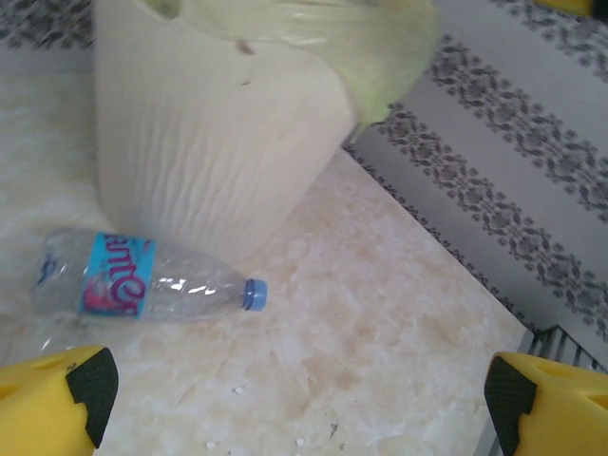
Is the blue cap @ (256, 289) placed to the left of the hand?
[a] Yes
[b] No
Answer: a
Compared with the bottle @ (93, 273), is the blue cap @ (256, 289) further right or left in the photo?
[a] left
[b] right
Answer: b
